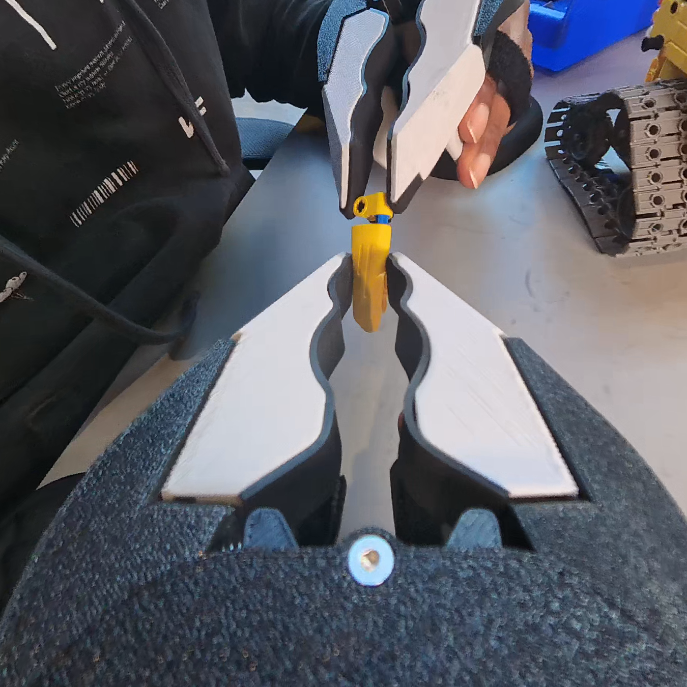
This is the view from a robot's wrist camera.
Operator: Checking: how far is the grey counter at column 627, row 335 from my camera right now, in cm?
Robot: around 20.3 centimeters
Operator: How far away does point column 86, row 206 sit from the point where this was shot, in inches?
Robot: around 8.6 inches
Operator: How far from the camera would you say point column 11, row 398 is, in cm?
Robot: around 20.4 centimeters
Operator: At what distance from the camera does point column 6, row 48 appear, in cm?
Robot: around 16.4 centimeters
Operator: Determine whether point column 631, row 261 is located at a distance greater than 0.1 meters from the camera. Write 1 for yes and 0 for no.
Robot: 1
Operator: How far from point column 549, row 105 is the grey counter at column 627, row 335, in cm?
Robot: around 23.8 centimeters
